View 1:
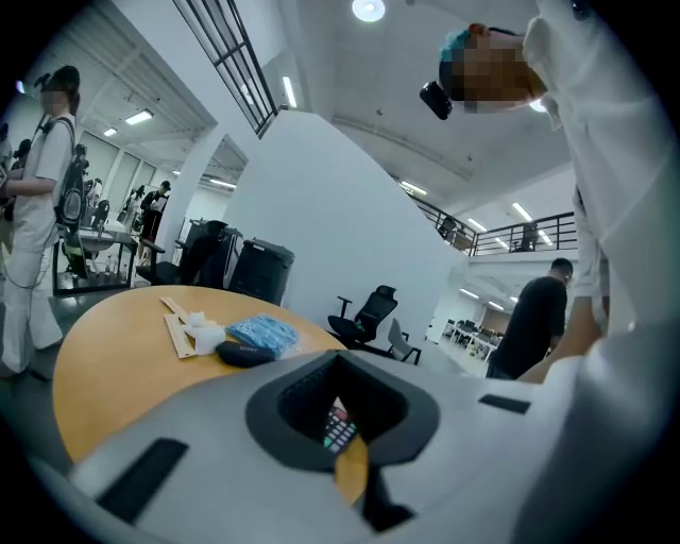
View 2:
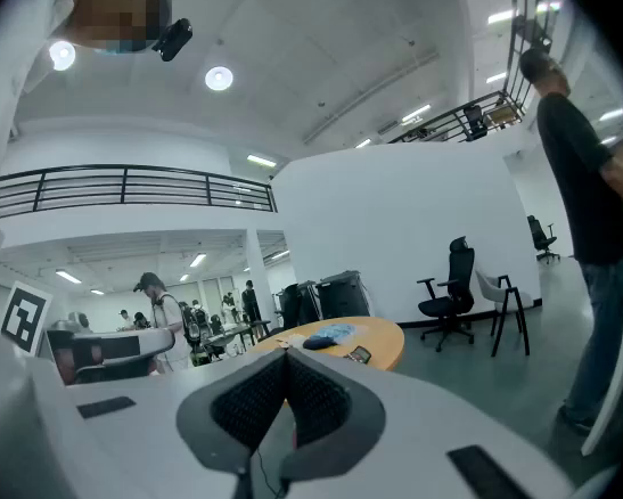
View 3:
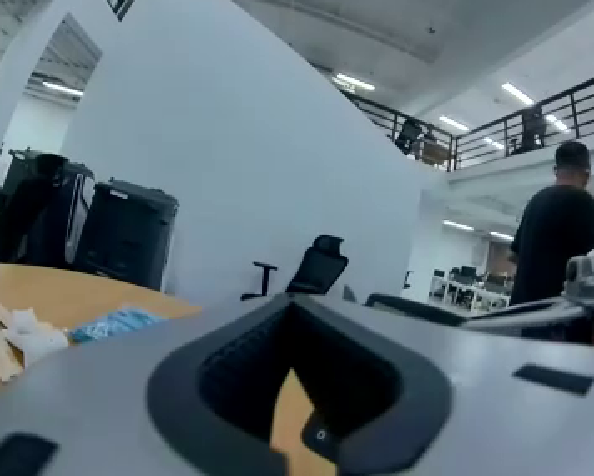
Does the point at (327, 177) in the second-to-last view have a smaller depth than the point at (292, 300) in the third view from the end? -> no
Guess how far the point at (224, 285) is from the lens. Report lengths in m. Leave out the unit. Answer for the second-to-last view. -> 4.99
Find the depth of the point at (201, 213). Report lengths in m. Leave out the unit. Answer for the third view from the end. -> 3.72
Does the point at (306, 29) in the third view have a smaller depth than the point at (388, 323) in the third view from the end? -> no
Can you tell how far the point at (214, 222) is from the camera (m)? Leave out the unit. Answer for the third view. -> 2.19
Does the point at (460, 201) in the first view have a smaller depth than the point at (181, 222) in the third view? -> no
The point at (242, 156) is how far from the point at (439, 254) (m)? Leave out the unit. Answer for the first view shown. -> 3.56
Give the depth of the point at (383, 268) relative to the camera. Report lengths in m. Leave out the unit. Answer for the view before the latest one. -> 2.43
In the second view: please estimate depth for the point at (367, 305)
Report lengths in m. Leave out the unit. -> 2.19
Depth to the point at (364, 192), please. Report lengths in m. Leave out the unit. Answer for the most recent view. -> 2.47
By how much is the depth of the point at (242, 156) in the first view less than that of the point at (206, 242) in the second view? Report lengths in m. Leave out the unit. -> 1.20
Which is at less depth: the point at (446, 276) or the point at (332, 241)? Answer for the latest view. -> point at (332, 241)
